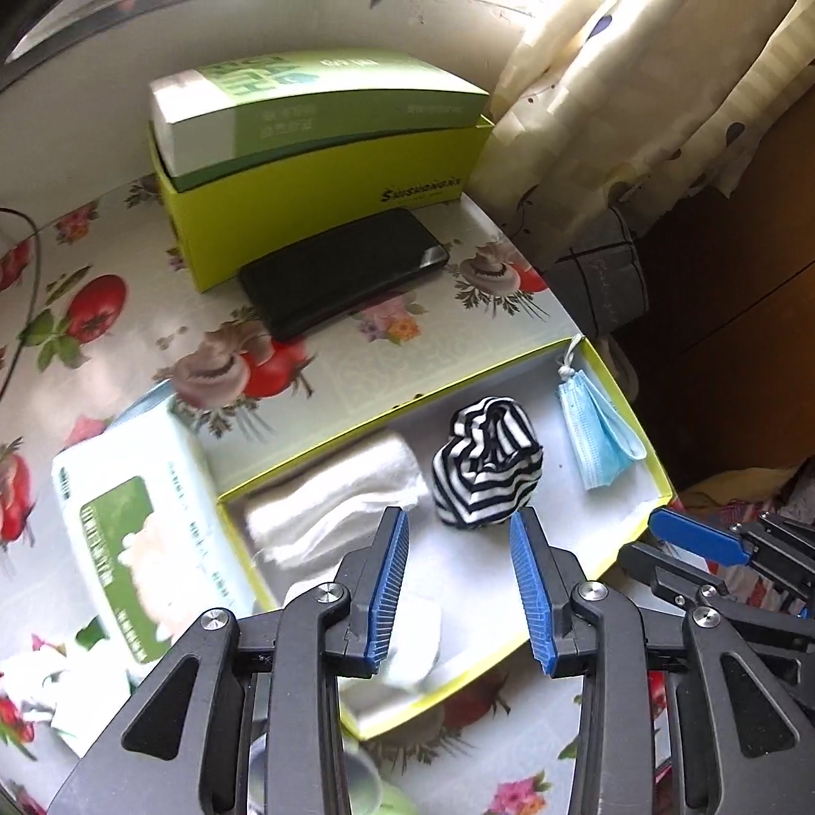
### If a robot mixed up left and right and fetched what it thought was the right one of the blue face mask and the black phone in this image, which would it bring, the black phone or the blue face mask?
[A] the blue face mask [B] the black phone
[B] the black phone

### Suppose a bug flipped the camera feed horizontally. Would the black phone then show up to the left or right of the blue face mask?
[A] right [B] left
[A] right

